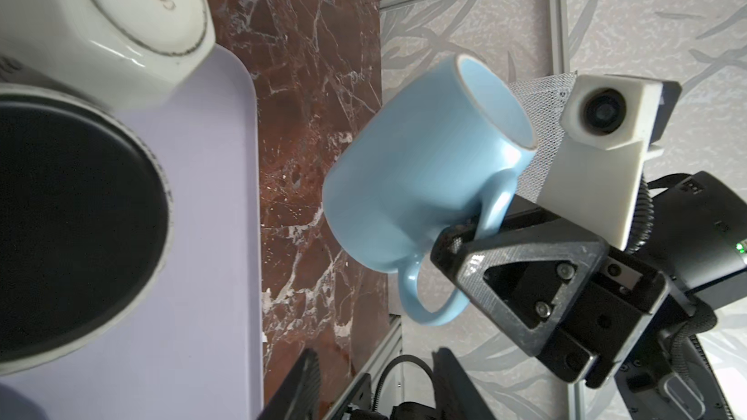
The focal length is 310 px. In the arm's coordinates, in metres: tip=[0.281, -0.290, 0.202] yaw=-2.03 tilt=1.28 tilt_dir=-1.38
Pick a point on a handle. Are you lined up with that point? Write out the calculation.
Handle: pixel (496, 193)
Where the gripper would land if lowered vertically: (34, 319)
Error right in the image ≈ 0.040 m
Error up in the image ≈ 0.054 m
Image right, in the arm's axes = (cos(yaw), sin(yaw)) = (cos(-2.03), sin(-2.03)) = (-0.443, -0.896)
Image up, in the arm's axes = (-sin(yaw), cos(yaw)) = (0.896, -0.443)
Move = error right × image right + error up × image up = 0.040 × (-0.443, -0.896) + 0.054 × (0.896, -0.443) = (0.031, -0.060) m
New position = tip + move = (0.281, -0.290) + (0.031, -0.060) = (0.312, -0.350) m
Length of the move = √(0.031² + (-0.060)²) = 0.068 m
Lined up (within 0.02 m)? 0.068 ≥ 0.02, so no
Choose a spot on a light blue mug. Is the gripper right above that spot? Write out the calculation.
Light blue mug: pixel (430, 168)
Where the gripper would land if lowered vertically: (34, 319)
Error right in the image ≈ 0.029 m
Error up in the image ≈ 0.063 m
Image right, in the arm's axes = (cos(yaw), sin(yaw)) = (cos(-2.03), sin(-2.03)) = (-0.443, -0.896)
Image up, in the arm's axes = (-sin(yaw), cos(yaw)) = (0.896, -0.443)
Move = error right × image right + error up × image up = 0.029 × (-0.443, -0.896) + 0.063 × (0.896, -0.443) = (0.044, -0.054) m
New position = tip + move = (0.281, -0.290) + (0.044, -0.054) = (0.325, -0.344) m
Length of the move = √(0.044² + (-0.054)²) = 0.070 m
Lined up (within 0.02 m)? 0.070 ≥ 0.02, so no
